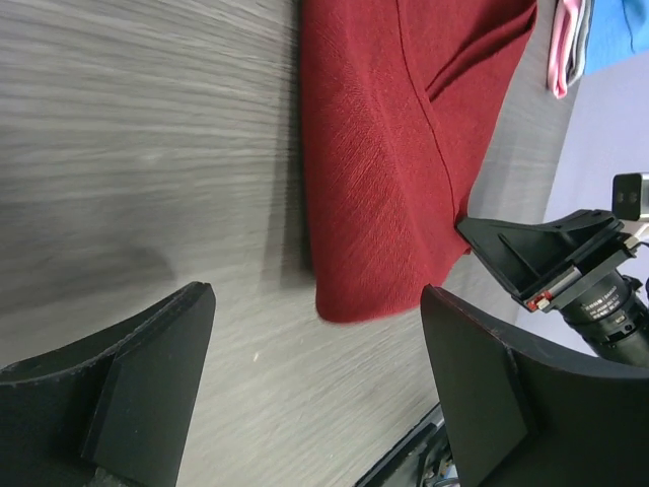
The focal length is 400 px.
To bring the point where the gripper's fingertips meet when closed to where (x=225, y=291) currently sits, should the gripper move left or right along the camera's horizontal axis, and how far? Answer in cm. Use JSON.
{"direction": "left", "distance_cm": 4.1}

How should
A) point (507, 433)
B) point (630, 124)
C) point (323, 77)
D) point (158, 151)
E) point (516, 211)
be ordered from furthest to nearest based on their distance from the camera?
point (630, 124), point (516, 211), point (323, 77), point (158, 151), point (507, 433)

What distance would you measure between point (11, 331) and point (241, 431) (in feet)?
0.421

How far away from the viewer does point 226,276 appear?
0.175 metres

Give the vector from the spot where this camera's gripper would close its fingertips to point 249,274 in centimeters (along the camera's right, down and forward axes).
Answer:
(-3.2, -0.5, 3.6)

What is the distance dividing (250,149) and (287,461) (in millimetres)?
197

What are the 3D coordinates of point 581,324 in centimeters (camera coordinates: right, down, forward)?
(21.8, 6.7, 33.6)

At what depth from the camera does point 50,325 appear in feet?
0.410

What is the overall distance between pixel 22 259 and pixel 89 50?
0.064 metres

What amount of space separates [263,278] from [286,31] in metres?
0.110

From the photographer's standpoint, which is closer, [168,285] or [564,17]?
[168,285]

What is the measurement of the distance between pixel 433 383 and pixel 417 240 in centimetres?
29.0

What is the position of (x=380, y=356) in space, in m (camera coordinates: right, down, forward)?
(0.044, 0.089, 0.318)

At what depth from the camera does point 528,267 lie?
1.082 ft

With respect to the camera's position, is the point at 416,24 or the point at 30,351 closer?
the point at 30,351

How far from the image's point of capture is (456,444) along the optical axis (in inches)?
4.40

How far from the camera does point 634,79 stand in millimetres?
594

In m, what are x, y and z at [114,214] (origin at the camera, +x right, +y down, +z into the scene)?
(-0.070, -0.010, 0.131)

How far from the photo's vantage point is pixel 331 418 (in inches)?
11.07

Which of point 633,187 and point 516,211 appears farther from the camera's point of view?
point 516,211

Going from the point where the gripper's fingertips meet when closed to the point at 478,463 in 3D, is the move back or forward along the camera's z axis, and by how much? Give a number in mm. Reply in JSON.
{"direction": "back", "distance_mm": 53}

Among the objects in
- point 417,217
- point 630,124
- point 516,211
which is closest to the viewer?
point 417,217

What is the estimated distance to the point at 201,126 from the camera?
0.147 meters

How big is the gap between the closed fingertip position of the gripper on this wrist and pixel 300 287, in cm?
6.8

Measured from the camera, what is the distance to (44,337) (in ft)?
0.408

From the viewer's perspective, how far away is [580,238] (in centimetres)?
32.2

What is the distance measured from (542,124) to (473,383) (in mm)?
516
